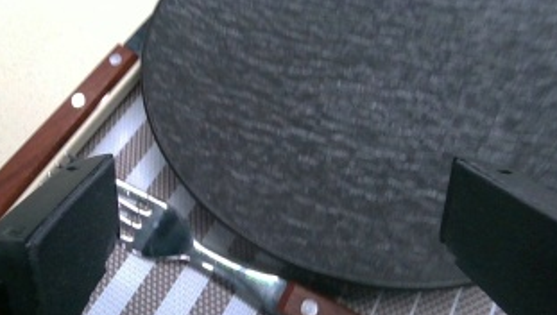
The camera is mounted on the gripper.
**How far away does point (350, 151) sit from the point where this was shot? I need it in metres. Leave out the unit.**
0.166

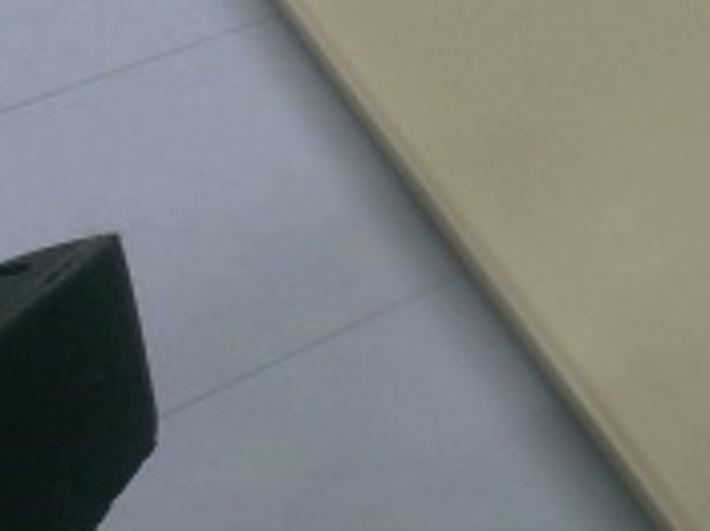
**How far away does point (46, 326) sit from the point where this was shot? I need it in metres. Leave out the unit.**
0.079

